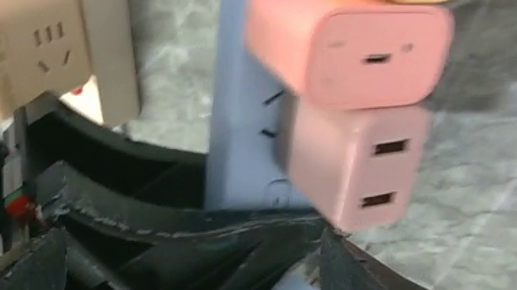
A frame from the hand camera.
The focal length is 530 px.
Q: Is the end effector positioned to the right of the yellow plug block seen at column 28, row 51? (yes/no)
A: Yes.
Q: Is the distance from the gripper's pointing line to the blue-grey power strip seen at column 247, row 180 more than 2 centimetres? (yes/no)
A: Yes.
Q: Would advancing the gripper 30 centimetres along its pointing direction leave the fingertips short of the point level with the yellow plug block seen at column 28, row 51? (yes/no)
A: No.
